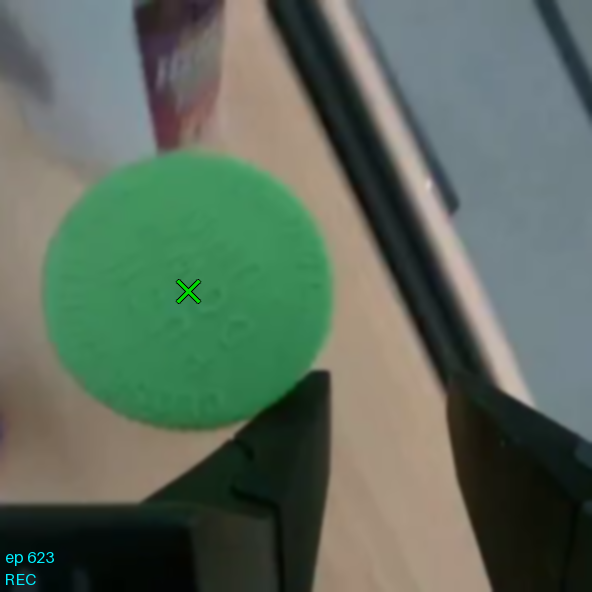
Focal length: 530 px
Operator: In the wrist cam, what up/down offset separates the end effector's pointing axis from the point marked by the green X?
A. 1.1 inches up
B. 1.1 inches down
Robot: A. 1.1 inches up
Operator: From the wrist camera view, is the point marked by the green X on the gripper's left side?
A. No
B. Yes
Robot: B. Yes
